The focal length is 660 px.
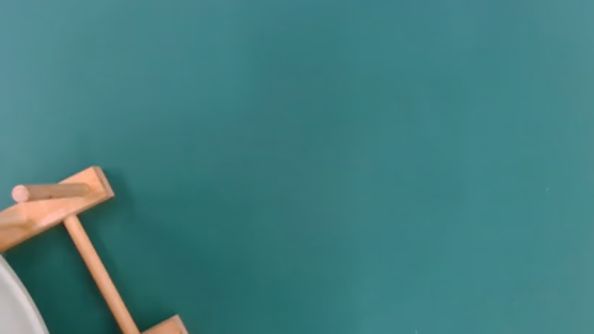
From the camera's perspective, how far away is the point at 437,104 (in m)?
0.448

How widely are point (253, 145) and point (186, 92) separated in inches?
2.24

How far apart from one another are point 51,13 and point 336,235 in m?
0.240

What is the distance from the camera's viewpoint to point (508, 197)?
1.460 ft

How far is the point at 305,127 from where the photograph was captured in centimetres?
45.0

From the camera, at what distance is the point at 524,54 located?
1.466 ft

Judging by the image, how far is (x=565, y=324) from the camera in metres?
0.443

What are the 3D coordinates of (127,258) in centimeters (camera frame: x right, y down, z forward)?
(-11.4, 6.2, 45.3)

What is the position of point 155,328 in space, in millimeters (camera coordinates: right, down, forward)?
(-95, 109, 448)

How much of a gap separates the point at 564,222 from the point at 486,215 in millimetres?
54

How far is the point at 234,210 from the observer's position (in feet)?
1.479

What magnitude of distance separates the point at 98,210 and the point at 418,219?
217 millimetres

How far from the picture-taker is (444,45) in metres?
0.448

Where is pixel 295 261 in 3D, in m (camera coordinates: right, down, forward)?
(-0.001, 0.065, 0.449)

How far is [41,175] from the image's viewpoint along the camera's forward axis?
45.5 cm

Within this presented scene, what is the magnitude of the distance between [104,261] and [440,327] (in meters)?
0.233

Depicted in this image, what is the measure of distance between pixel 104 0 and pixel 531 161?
308mm

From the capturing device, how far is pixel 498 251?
1.459 ft
